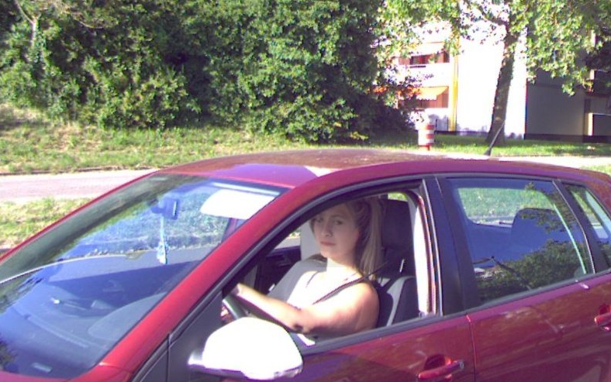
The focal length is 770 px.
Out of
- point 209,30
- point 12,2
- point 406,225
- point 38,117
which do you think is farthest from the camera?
point 209,30

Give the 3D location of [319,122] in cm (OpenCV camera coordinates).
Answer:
(41, -189, 2207)

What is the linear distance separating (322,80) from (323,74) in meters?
0.98

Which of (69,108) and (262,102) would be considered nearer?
(69,108)

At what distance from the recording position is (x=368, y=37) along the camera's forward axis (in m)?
24.0

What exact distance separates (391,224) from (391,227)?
0.04m

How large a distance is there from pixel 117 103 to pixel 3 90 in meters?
2.69

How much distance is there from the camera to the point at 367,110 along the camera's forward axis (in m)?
24.4

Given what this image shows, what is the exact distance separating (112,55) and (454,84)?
101 feet

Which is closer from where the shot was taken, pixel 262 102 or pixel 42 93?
pixel 42 93

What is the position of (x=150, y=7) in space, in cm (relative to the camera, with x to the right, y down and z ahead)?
(-434, -499, 2176)

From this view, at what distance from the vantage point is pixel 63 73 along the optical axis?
1985 cm

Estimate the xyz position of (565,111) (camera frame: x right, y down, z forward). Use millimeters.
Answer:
(16205, -4754, 46666)

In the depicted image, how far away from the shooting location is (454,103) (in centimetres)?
4740

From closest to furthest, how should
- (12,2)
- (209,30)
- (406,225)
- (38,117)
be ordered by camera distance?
(406,225)
(38,117)
(12,2)
(209,30)

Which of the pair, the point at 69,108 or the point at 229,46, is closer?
the point at 69,108

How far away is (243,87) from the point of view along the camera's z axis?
72.7ft

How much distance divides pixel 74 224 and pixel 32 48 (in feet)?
59.0

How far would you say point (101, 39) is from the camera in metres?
20.8

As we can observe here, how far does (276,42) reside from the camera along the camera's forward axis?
2245cm

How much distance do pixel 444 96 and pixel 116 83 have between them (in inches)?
1297

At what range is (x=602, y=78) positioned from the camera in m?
40.3

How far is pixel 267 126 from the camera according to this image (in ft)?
72.9
